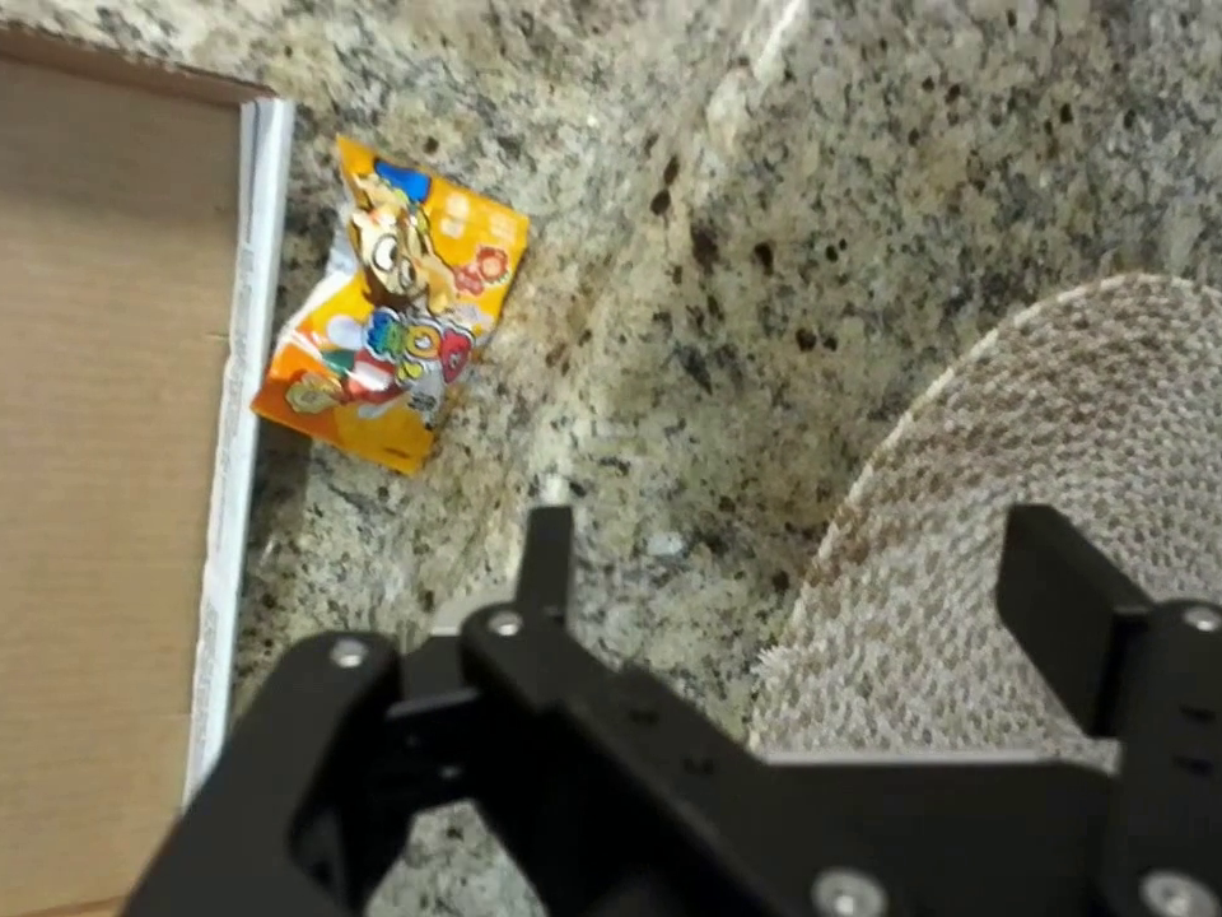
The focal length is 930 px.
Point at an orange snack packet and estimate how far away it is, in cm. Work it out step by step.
Position in the image: (396, 312)
Edges: (337, 445), (438, 177)
Size in pixels = √((438 - 337)² + (445 - 177)²) = 286 px
Real size ≈ 10.8 cm
Depth = focal length · real size / size in pixels = 930 · 10.8 / 286 = 35.1 cm
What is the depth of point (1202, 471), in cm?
46.9
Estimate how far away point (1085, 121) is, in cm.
36.3
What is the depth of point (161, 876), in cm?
7.9
